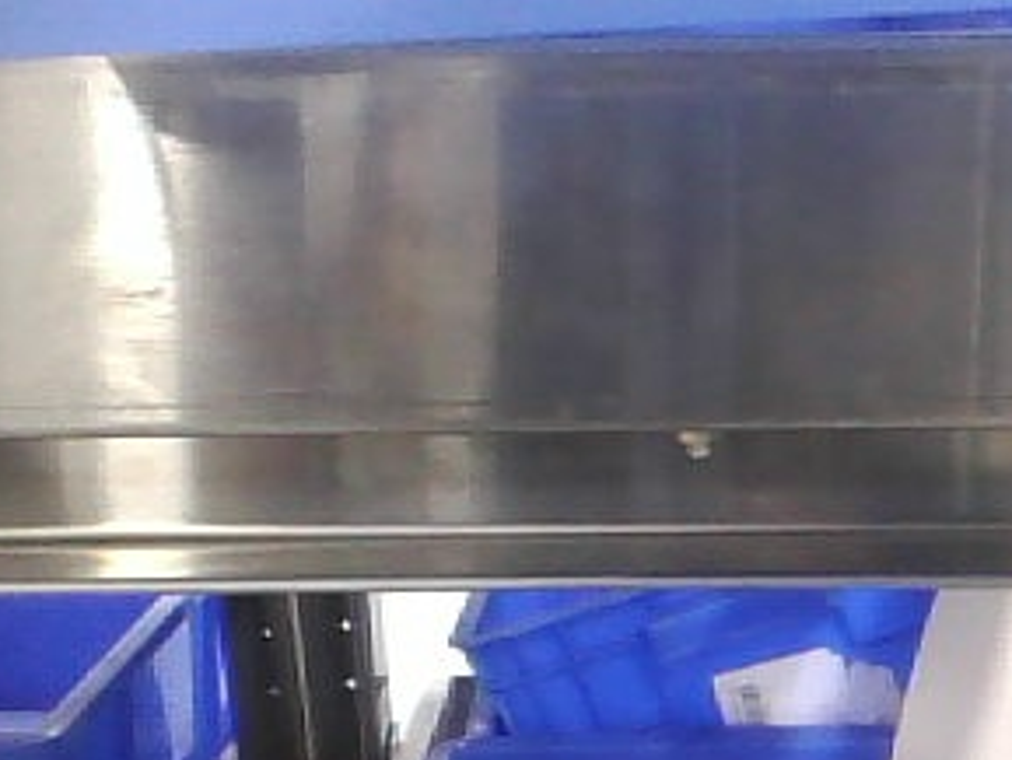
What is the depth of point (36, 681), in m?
1.426
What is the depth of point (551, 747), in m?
0.952
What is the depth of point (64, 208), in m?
0.302
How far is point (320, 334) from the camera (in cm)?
30.6
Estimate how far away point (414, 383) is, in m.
0.309
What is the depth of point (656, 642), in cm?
94.4
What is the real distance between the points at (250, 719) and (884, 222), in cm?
104.9
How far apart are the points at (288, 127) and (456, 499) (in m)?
0.084
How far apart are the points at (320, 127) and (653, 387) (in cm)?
7.3
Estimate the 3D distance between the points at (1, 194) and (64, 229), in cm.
1.2
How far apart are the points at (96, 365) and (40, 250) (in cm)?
2.2
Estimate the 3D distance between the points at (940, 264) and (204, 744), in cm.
108.1
